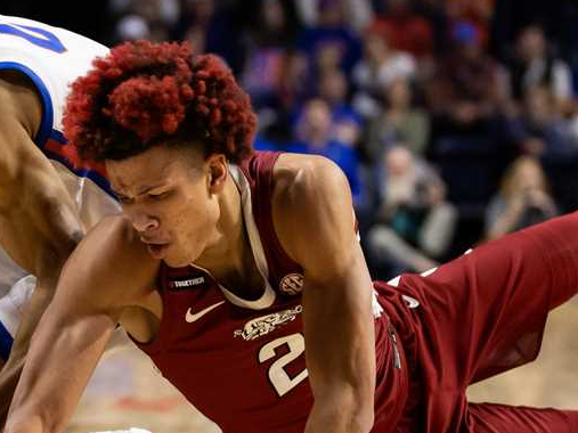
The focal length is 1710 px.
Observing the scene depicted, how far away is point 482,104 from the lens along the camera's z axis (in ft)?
43.0

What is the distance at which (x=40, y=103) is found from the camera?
3.73 m

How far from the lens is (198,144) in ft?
10.4

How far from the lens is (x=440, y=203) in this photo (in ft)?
40.2

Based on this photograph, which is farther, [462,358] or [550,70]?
[550,70]

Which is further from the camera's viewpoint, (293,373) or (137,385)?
(137,385)

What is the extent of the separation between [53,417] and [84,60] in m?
0.99

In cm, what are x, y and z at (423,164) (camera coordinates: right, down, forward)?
(99, -38, 1264)

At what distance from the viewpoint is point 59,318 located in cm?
328

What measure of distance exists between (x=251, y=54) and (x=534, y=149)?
2544mm

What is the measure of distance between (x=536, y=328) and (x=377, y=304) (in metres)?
0.45

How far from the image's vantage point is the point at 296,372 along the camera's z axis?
354 cm

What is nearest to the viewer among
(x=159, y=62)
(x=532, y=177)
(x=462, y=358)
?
(x=159, y=62)

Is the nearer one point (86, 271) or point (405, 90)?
point (86, 271)

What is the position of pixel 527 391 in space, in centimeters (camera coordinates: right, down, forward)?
(95, 70, 691)

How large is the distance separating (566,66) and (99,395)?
24.2ft

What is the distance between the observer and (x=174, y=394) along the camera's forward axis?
23.0 ft

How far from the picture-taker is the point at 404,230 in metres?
12.2

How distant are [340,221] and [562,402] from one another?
3.42 meters

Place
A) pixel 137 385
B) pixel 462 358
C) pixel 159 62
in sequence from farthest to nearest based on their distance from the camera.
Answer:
pixel 137 385 > pixel 462 358 > pixel 159 62

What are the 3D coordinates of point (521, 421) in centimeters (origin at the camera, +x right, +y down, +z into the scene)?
(50, 44, 372)

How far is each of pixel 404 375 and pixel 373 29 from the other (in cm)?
1023

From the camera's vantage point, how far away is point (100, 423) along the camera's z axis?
6070 millimetres
